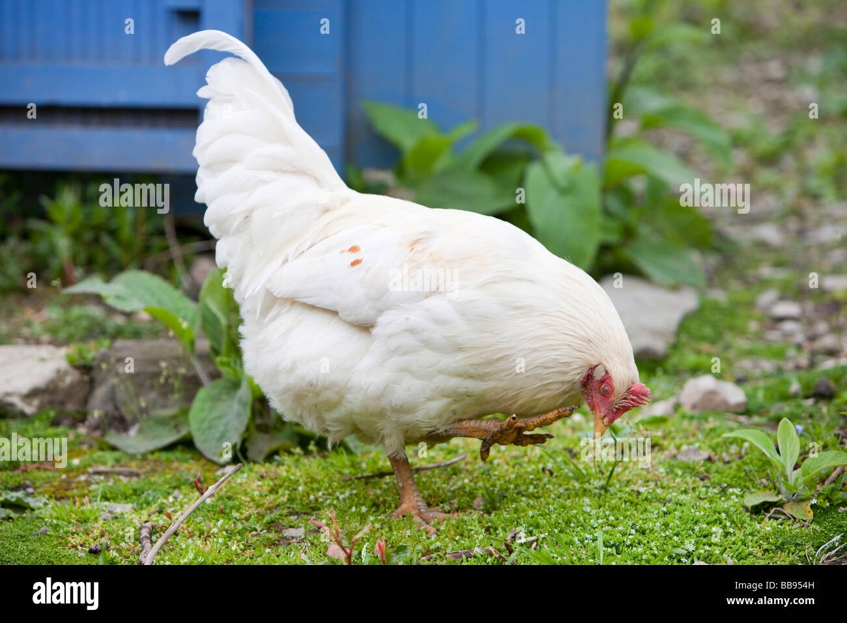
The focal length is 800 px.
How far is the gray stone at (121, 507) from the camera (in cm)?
386.3
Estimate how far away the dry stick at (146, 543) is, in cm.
351.6
